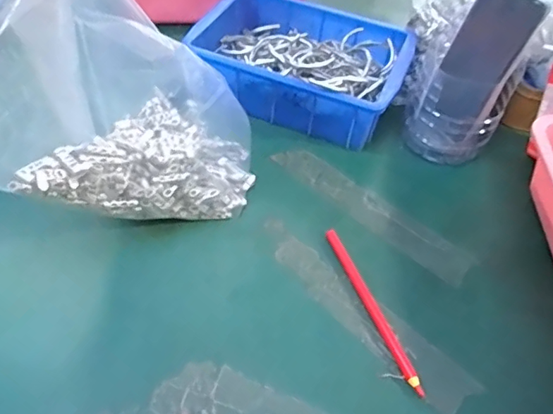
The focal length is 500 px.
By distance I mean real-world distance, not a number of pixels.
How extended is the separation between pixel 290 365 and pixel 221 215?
158 millimetres

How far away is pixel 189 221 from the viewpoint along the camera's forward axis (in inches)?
18.99

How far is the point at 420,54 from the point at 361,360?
394 millimetres

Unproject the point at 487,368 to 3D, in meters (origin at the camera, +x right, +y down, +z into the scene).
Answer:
(0.171, 0.132, 0.409)

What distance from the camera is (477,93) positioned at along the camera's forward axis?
523 millimetres

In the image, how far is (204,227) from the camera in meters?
0.483

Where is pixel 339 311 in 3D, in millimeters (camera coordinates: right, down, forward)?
(55, 91, 433)

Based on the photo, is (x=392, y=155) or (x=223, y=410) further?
(x=392, y=155)

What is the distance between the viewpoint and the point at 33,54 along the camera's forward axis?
0.304 m

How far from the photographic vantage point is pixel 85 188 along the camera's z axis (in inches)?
15.01

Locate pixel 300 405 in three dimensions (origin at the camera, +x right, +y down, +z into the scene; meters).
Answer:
(0.018, 0.150, 0.377)

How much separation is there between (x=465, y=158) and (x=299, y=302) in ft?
0.896

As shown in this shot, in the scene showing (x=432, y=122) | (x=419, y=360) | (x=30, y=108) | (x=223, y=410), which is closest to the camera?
(x=30, y=108)

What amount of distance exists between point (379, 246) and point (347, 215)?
46mm

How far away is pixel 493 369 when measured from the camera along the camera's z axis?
409 mm

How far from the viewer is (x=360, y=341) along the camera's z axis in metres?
0.417

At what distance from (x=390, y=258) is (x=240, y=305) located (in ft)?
0.498

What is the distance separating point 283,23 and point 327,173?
247 mm

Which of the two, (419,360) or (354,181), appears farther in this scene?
(354,181)

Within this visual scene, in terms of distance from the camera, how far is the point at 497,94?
51.3 centimetres

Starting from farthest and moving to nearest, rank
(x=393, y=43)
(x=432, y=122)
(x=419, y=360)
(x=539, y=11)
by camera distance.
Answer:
1. (x=393, y=43)
2. (x=432, y=122)
3. (x=539, y=11)
4. (x=419, y=360)

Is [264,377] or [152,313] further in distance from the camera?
[152,313]

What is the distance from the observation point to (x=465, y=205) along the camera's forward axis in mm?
523
